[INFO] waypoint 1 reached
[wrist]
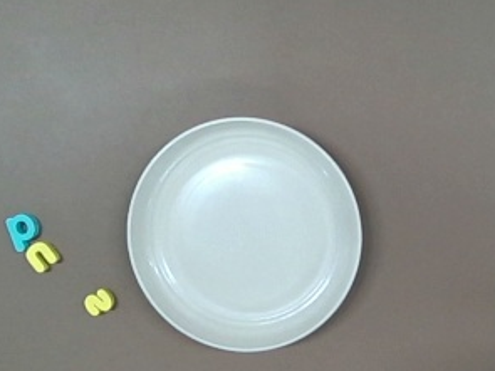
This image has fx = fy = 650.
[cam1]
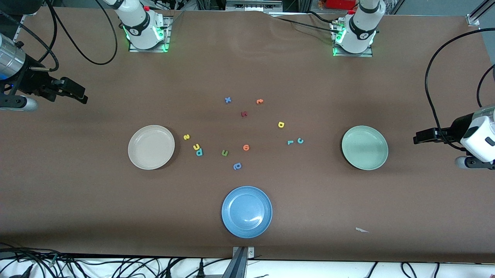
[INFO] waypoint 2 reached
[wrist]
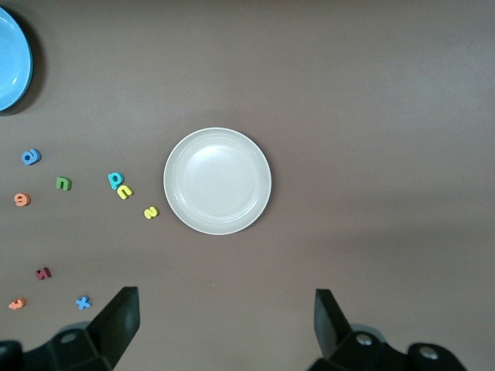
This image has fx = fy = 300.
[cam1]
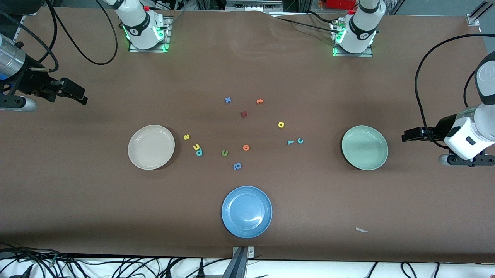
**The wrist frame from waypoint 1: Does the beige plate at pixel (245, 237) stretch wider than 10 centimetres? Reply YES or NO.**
YES.

